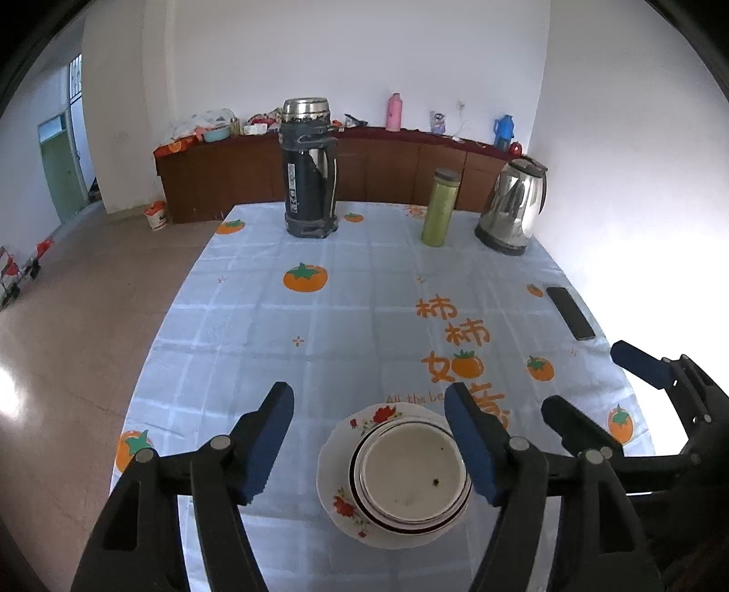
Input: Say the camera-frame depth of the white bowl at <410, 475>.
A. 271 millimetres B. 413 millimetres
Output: A
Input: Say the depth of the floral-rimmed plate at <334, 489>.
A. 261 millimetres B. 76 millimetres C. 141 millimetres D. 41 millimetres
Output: A
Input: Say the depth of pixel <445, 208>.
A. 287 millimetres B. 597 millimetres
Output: B
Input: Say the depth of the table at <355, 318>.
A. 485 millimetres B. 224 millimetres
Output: A
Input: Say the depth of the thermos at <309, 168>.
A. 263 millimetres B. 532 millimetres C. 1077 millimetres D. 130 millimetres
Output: B
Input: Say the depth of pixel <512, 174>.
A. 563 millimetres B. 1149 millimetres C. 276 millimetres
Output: A
